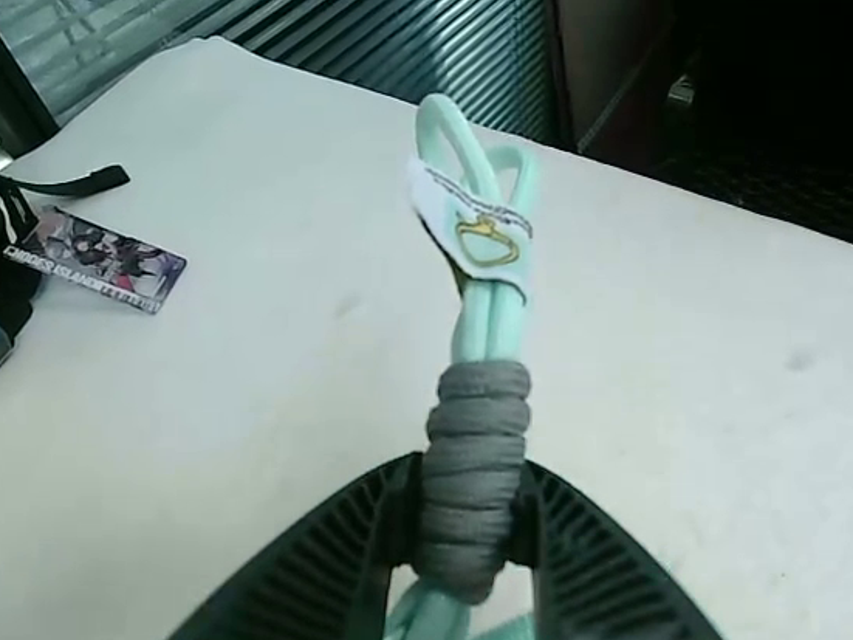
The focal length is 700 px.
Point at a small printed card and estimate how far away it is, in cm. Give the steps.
Location: (102, 258)
Opposite edges: (85, 286), (107, 229)
Size in pixels = sqrt((107 - 85)**2 + (286 - 229)**2) = 61 px
True size ~ 4.0 cm
Depth = focal length * true size / size in pixels = 700 * 4.0 / 61 = 45.9 cm
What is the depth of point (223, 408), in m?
0.406
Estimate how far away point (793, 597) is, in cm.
32.5
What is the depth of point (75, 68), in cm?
63.0
